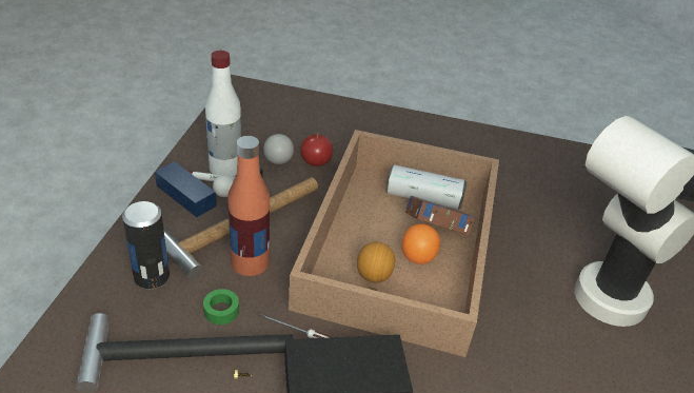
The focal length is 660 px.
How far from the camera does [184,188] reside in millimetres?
1107

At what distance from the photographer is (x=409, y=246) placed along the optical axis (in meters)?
1.02

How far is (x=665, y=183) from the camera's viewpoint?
0.76 m

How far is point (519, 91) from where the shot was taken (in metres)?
2.80

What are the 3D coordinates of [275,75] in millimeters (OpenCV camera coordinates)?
(-299, -506, 2747)

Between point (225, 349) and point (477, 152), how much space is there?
66.7 cm

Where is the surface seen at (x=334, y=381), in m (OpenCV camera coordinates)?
(-0.016, 0.232, 0.828)

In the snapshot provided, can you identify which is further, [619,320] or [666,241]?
[619,320]

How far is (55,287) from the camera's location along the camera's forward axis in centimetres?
178.7

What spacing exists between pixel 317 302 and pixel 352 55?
213.7 centimetres

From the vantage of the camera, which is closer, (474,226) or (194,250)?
(194,250)

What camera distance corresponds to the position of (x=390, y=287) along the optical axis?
1014 mm

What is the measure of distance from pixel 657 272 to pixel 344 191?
20.80 inches

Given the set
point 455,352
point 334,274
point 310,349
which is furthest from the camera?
point 334,274

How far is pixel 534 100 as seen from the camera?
274.8 cm

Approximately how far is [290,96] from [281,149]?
0.847 ft

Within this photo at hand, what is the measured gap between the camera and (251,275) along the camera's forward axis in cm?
101.1
